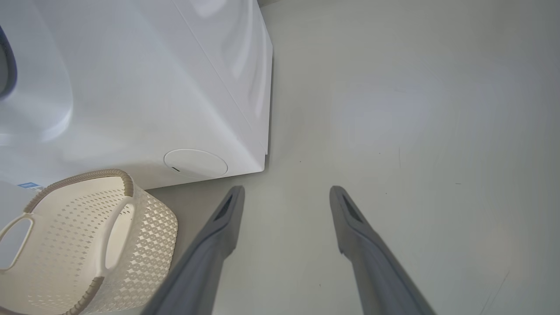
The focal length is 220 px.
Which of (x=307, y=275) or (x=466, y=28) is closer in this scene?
(x=307, y=275)

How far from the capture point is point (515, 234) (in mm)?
244

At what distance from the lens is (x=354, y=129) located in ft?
1.285

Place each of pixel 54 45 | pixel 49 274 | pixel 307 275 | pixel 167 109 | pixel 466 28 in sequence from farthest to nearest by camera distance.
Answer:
pixel 466 28
pixel 49 274
pixel 307 275
pixel 167 109
pixel 54 45

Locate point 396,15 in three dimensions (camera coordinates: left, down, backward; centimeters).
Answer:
(-28.6, -34.5, -51.2)

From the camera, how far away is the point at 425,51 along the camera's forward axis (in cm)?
42.8

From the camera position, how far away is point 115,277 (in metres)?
0.262

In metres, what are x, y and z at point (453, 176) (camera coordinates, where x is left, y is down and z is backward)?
(-0.246, 0.029, -0.299)

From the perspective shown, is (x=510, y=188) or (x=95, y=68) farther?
(x=510, y=188)

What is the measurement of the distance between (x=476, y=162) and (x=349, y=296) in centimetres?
25.9

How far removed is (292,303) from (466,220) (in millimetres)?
253

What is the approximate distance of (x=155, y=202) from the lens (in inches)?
13.93

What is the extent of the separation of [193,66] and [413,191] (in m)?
0.330

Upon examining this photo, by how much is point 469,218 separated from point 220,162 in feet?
1.195

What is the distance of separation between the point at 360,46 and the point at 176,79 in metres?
0.448

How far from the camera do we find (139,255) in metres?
0.300

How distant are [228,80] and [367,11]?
19.09 inches

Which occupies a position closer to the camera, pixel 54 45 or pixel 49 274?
pixel 54 45

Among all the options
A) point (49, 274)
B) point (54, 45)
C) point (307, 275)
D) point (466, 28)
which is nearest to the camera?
point (54, 45)

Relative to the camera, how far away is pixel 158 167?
37.6cm

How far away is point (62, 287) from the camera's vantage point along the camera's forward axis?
1.263 ft

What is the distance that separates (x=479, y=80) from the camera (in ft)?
1.174

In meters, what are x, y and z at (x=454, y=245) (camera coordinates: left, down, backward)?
(-0.217, 0.111, -0.260)
